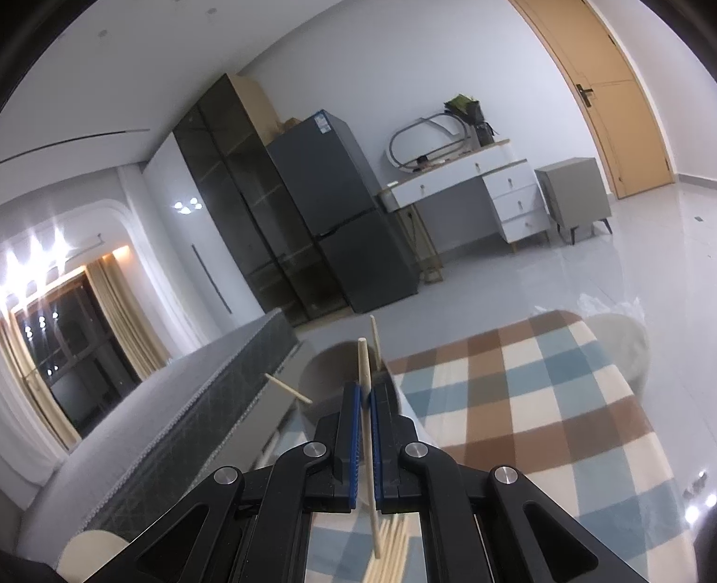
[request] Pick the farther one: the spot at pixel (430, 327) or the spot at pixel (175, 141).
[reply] spot at pixel (175, 141)
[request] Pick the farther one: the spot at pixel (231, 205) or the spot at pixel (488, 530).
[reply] spot at pixel (231, 205)
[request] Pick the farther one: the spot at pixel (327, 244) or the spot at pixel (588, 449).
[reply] spot at pixel (327, 244)
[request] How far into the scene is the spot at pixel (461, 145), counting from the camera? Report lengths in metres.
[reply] 1.86
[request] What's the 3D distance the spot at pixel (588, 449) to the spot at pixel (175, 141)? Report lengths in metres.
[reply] 3.06
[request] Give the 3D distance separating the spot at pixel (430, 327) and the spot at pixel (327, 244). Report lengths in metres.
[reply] 0.91
